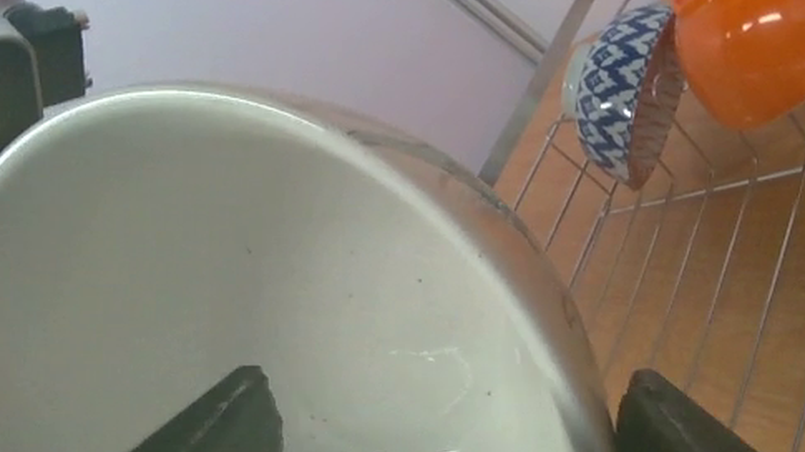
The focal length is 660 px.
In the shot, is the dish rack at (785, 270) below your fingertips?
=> No.
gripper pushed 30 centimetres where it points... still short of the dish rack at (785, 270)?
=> No.
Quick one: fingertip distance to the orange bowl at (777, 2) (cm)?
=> 23.5
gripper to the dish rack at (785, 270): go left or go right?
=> right
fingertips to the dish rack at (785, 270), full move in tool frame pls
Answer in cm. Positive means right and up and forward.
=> [16.4, -10.7, 19.3]
